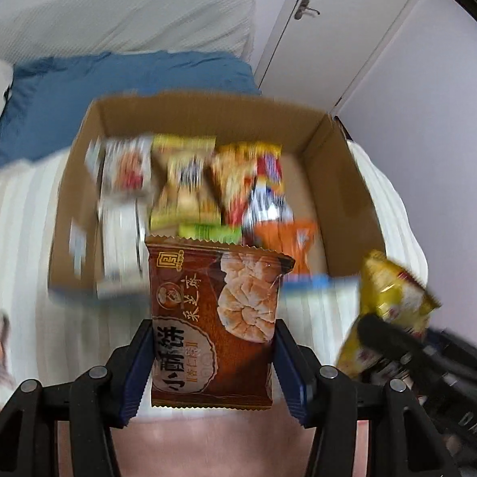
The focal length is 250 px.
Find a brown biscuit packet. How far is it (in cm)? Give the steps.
Location: (215, 320)
Opposite edges: (152, 321), (274, 329)
Apparent size = sqrt((274 - 152)^2 + (329 - 321)^2) = 122 px
Actual size: about 5.1 cm
Depth = focal length * actual size / apparent size = 250 * 5.1 / 122 = 10.5 cm
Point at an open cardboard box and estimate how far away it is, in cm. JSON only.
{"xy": [210, 110], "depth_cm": 32.0}
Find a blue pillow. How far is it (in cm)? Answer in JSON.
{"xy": [113, 82], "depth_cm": 103.4}
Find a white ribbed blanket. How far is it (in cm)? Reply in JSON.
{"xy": [4, 235], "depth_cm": 27.7}
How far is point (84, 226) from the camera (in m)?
0.28
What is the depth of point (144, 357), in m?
0.09
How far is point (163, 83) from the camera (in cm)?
109.5
